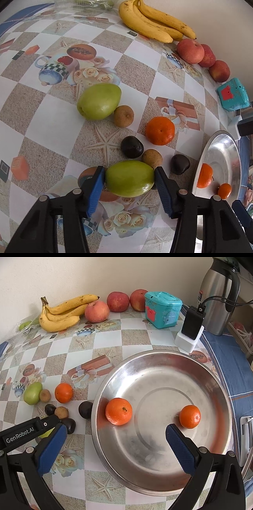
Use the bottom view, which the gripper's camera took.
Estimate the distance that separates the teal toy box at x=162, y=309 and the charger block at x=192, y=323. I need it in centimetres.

~7.7 centimetres

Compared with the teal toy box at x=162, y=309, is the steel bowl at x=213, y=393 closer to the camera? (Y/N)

Y

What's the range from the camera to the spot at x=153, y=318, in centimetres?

~27.3 centimetres

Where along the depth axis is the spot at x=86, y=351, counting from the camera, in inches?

~10.2 inches

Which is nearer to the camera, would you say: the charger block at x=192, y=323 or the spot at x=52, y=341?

the charger block at x=192, y=323

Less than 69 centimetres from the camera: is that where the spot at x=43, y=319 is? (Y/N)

Y

